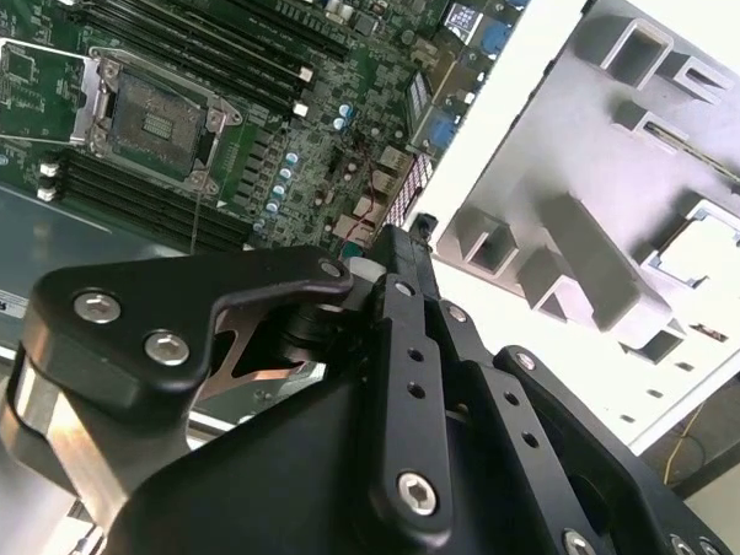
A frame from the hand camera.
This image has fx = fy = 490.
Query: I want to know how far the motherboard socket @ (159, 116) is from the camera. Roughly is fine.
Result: It's 33 centimetres away.
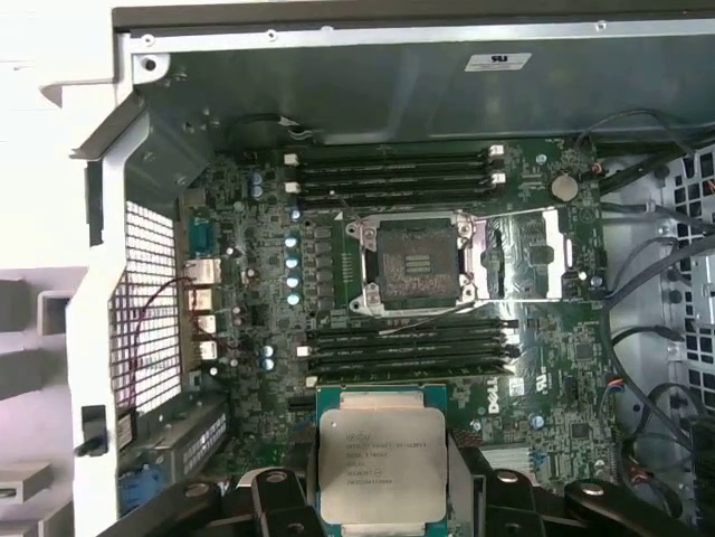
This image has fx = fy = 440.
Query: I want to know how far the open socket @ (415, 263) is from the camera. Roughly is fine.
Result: It's 33 centimetres away.
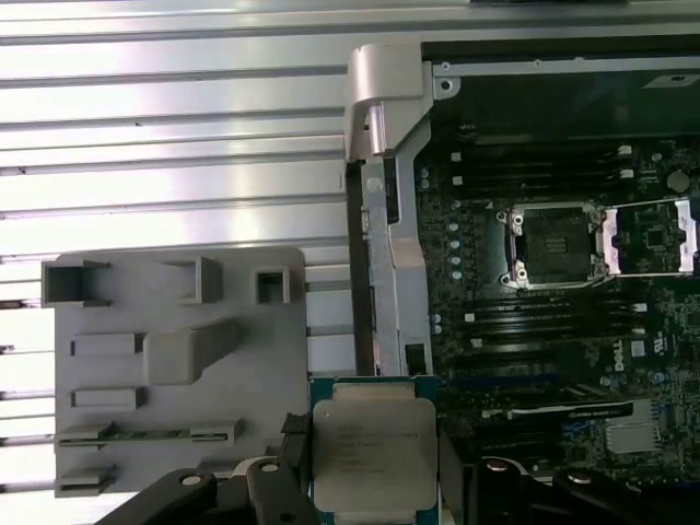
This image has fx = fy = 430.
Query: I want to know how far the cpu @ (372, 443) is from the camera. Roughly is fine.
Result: It's 14 centimetres away.
